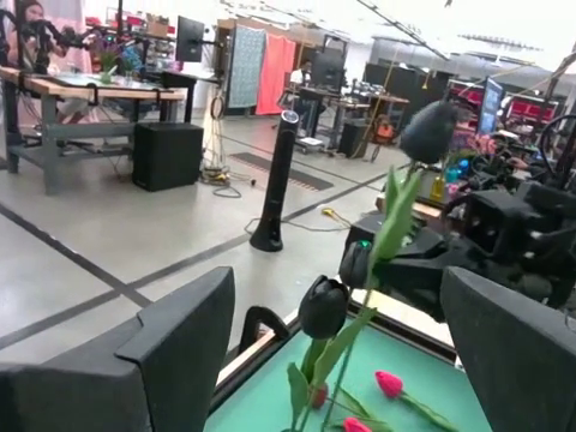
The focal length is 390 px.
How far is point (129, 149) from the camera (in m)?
3.590
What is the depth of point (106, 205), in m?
3.135
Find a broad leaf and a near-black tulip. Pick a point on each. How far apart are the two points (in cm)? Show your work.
Broad leaf: at (298, 383), depth ≈ 32.4 cm
Near-black tulip: at (327, 295), depth ≈ 27.4 cm
Gap across the image ≈ 8.6 cm
Depth gap = 32.4 - 27.4 = 5.0 cm
Distance = √(gap across the image² + depth gap²) = √(8.6² + 5.0²) = 9.9 cm
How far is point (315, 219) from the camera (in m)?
3.738
